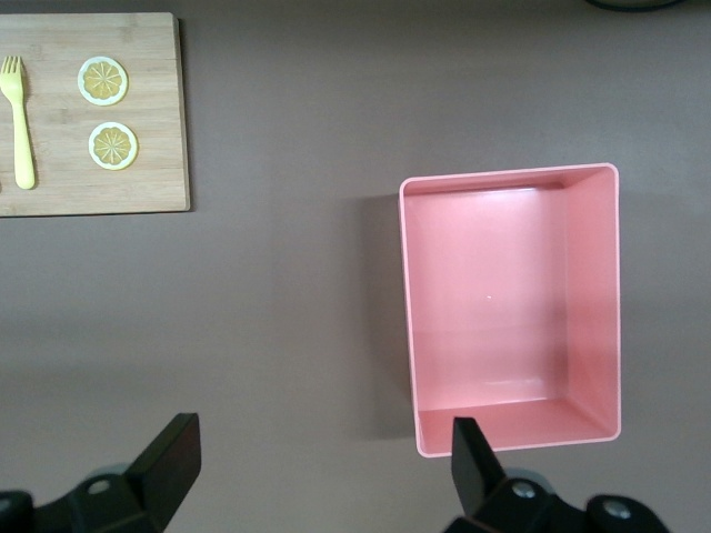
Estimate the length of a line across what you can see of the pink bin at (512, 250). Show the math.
Real size ≈ 25.2 cm
Opposite edges: (408, 317), (618, 303)
Size in the image = √((618 − 408)² + (317 − 303)²) = 210 px
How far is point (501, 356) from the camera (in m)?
0.590
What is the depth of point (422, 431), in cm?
54.5
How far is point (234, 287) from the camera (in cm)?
57.3
